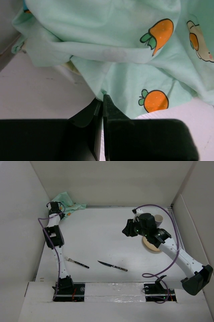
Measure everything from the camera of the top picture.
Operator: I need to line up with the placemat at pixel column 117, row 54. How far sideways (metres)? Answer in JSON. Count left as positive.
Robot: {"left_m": -0.013}
